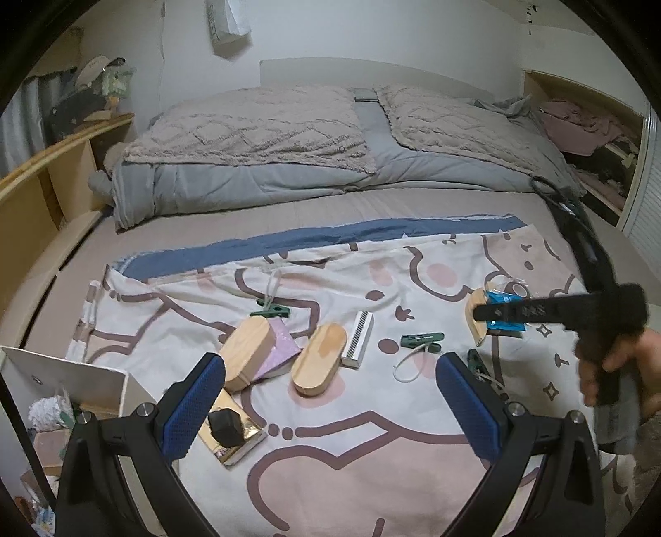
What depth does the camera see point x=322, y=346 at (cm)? It's roughly 27.5 cm from the lens.
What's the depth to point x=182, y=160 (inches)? 20.0 in.
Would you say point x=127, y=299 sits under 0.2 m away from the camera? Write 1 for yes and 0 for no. 0
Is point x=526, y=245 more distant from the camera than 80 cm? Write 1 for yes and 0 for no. 0
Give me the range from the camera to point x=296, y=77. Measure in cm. Roughly 74.4 cm from the viewpoint.
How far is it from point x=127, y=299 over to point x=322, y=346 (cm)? Somewhere around 31.0 cm.
